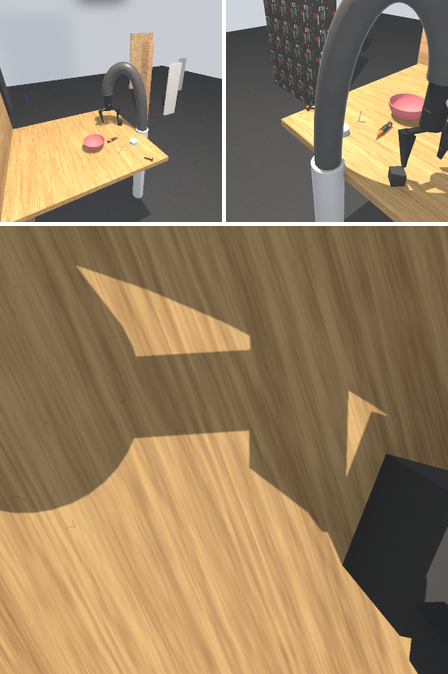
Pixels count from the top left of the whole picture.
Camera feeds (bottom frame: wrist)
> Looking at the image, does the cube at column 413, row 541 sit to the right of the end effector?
Yes
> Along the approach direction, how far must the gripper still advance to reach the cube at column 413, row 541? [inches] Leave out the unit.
0.6
